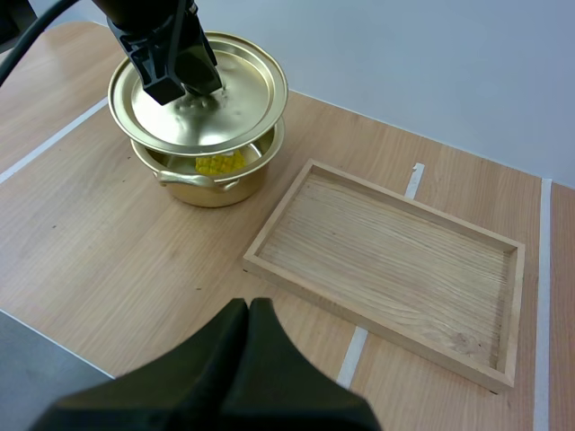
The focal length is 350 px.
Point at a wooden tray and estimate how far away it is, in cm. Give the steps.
Position in the image: (418, 276)
Edges: (278, 206), (518, 322)
Size in the image = sqrt((518 - 278)**2 + (322 - 206)**2) = 267 px
True size ~ 25.9 cm
Distance = focal length * true size / size in the image = 350 * 25.9 / 267 = 34.0 cm
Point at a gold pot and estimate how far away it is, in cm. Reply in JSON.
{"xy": [232, 192], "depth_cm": 37.7}
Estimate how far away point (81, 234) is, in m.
0.369
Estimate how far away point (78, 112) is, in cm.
48.3
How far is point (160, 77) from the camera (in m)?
0.230
